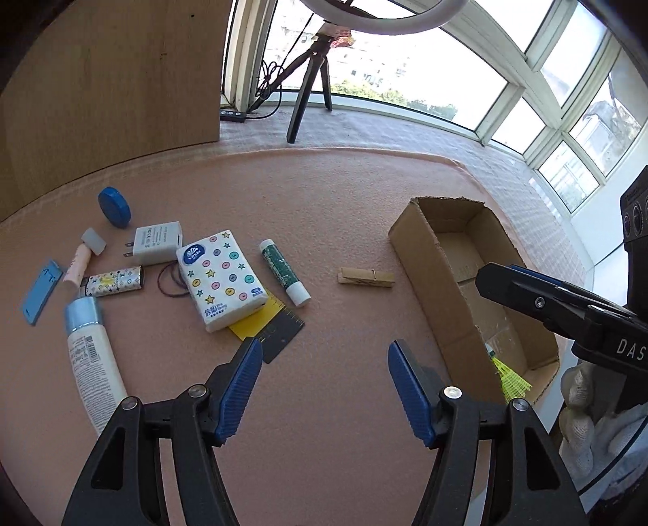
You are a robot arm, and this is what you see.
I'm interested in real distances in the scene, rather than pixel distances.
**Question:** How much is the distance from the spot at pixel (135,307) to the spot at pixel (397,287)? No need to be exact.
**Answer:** roughly 10 inches

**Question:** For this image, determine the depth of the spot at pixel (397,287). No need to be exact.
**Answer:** roughly 10 inches

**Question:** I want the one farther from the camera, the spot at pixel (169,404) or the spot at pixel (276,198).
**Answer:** the spot at pixel (276,198)

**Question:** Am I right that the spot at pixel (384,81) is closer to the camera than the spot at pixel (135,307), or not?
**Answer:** no

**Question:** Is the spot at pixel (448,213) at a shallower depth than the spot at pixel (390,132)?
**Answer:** yes

